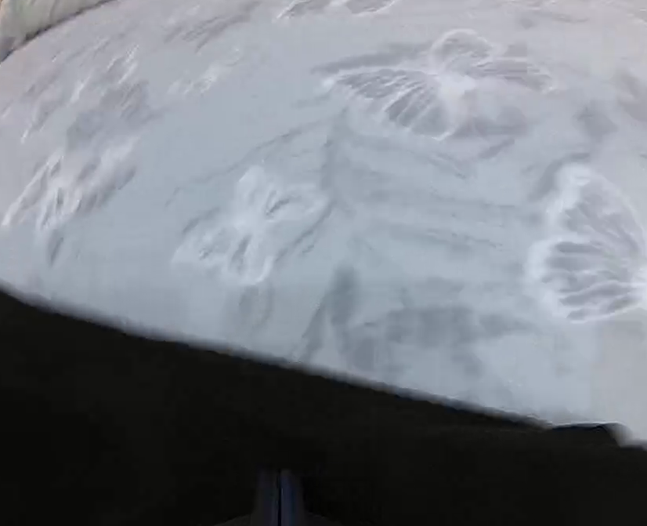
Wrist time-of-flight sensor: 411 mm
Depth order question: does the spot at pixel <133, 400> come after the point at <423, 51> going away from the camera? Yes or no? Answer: No.
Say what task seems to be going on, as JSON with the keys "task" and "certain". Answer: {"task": "unclear; possibly handling or straightening a patterned cloth", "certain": false}
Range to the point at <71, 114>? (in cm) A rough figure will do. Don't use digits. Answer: Forty-two centimetres.
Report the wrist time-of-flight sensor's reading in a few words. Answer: 411 mm
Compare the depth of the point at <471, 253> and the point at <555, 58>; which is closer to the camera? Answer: The point at <471, 253>.
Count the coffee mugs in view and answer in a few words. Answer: There are none.
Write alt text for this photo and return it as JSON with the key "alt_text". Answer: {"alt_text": "A pale, slightly blurred surface with white butterfly-like patterns above a large black area."}
